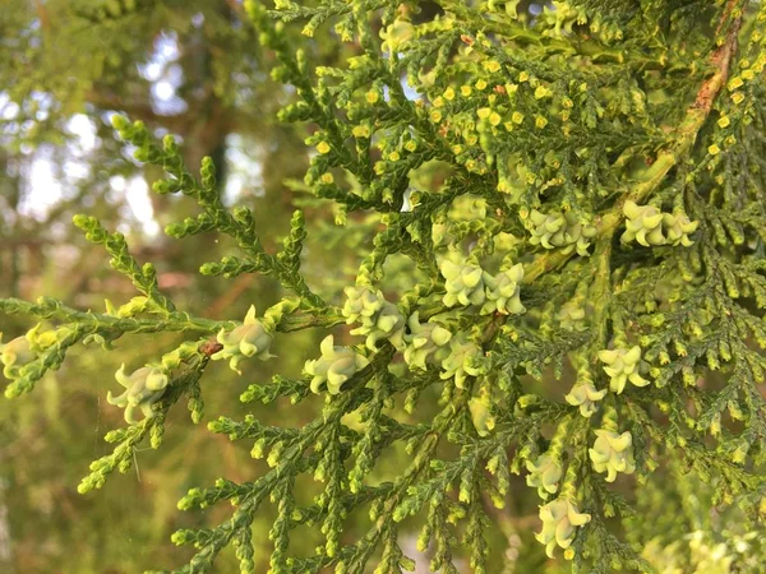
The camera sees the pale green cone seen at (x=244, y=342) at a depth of 19.4 cm.
